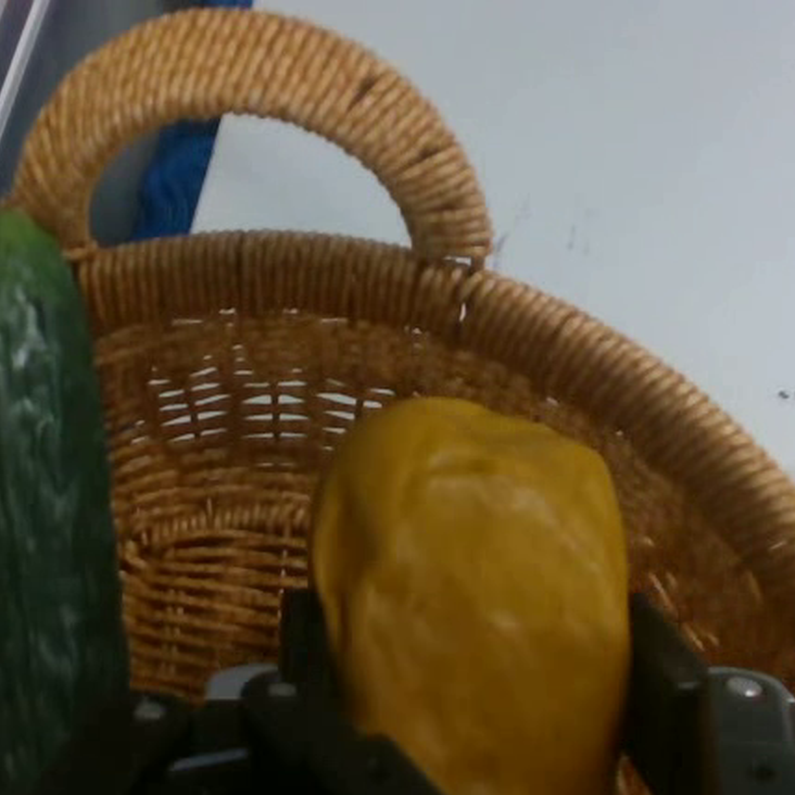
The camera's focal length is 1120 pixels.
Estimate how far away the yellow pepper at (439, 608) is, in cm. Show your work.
Real size ≈ 4.2 cm
Opposite edges: (325, 608), (627, 608)
Size in the image = 627 - 325 = 302 px
Depth = focal length × real size / size in the image = 1120 × 4.2 / 302 = 15.6 cm
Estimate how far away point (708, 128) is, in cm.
35.6
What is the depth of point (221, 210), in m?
0.386
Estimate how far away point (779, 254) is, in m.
0.333
